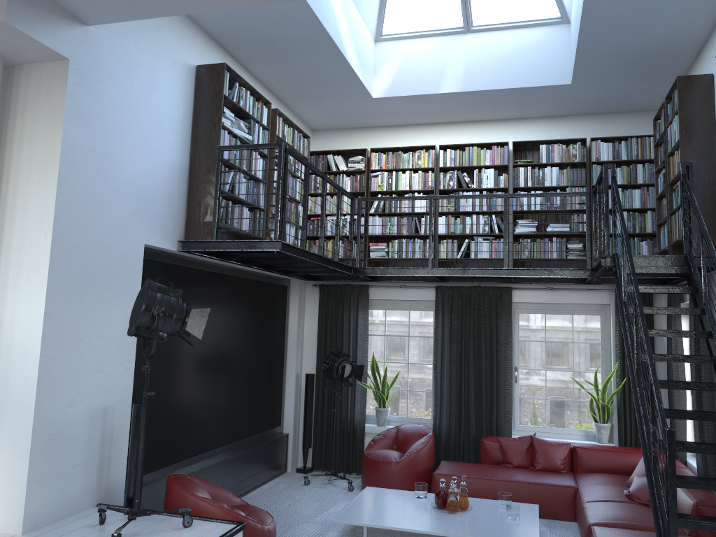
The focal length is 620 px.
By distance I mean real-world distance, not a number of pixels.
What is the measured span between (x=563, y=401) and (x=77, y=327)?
219 inches

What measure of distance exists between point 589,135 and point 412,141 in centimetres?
221

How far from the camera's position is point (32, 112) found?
13.6 feet

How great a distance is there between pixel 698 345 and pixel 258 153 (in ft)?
14.9

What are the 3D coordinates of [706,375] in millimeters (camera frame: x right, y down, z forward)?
(3068, 1157, 5453)

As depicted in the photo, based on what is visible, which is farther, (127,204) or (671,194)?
(671,194)

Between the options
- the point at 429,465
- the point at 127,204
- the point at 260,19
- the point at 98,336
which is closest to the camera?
the point at 98,336

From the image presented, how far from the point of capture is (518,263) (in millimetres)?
7628

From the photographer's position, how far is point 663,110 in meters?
6.13

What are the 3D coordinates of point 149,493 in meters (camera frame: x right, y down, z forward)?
(-1.69, 2.02, 5.01)

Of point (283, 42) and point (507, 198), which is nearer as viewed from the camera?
point (283, 42)

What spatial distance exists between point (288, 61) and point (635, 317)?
4140 mm

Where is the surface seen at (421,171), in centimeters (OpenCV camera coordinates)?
(80, -91, 786)

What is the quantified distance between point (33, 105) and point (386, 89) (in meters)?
4.13

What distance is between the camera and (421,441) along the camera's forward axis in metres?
6.97

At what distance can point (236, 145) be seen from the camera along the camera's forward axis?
5341 millimetres

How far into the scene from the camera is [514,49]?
6.95 metres

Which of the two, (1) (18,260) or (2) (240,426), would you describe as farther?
(2) (240,426)

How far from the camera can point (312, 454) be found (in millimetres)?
7945

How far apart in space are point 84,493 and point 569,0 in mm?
6267

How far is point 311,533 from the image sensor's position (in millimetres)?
5502

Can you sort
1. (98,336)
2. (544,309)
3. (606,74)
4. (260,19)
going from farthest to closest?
1. (544,309)
2. (606,74)
3. (260,19)
4. (98,336)

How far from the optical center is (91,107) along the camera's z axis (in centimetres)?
432
